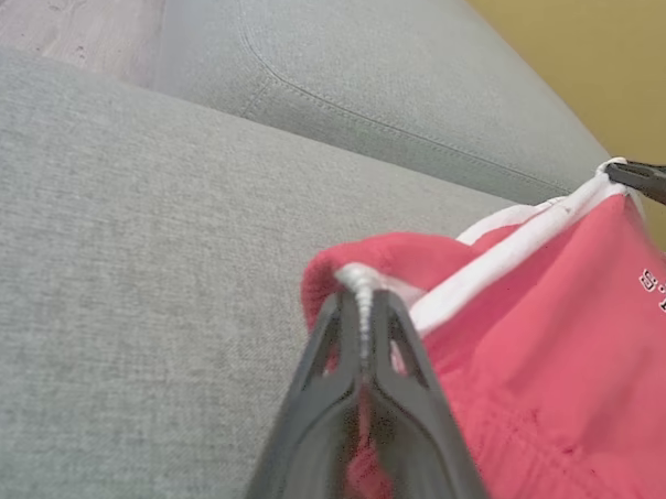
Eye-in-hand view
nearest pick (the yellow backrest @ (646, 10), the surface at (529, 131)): surface at (529, 131)
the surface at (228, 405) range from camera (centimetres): 13.4
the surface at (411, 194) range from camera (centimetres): 28.7
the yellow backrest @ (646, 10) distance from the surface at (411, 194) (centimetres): 73.4
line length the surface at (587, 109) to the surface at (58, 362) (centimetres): 88.2
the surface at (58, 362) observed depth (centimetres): 12.4
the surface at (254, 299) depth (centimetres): 16.6
